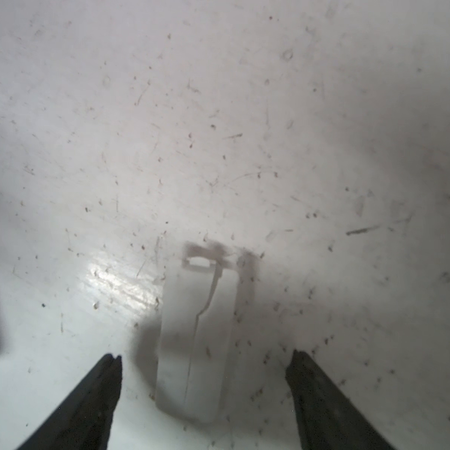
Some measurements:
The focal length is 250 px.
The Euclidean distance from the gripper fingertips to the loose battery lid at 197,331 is 0.012 metres.
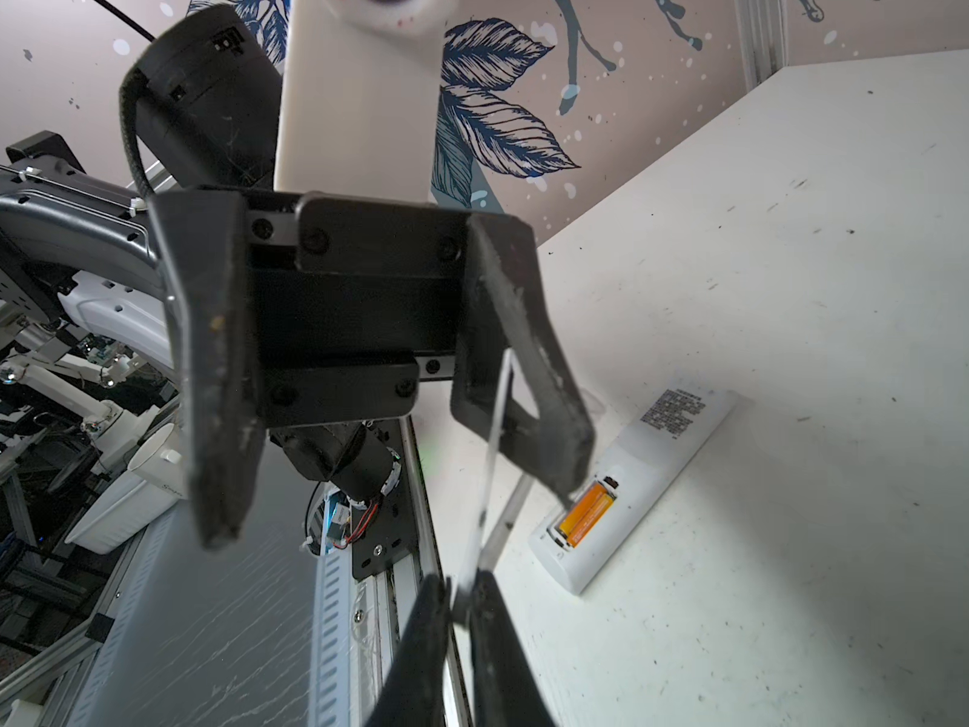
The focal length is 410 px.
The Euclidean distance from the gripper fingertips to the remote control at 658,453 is 0.248 metres.
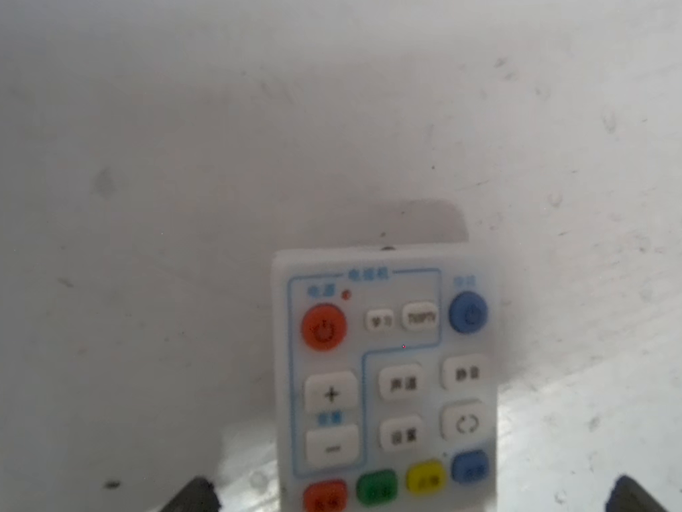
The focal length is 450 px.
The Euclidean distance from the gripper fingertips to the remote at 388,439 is 0.013 metres.
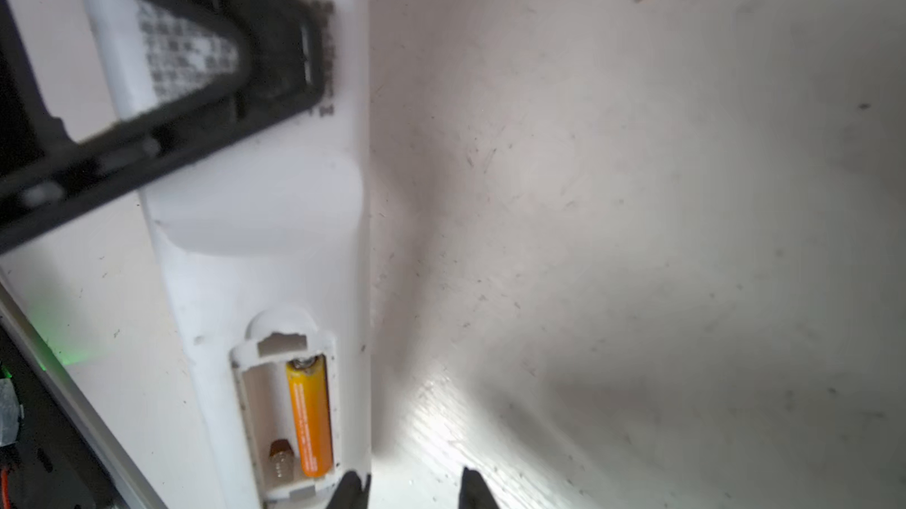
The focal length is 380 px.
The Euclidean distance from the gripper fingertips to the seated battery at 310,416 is 0.035 metres.
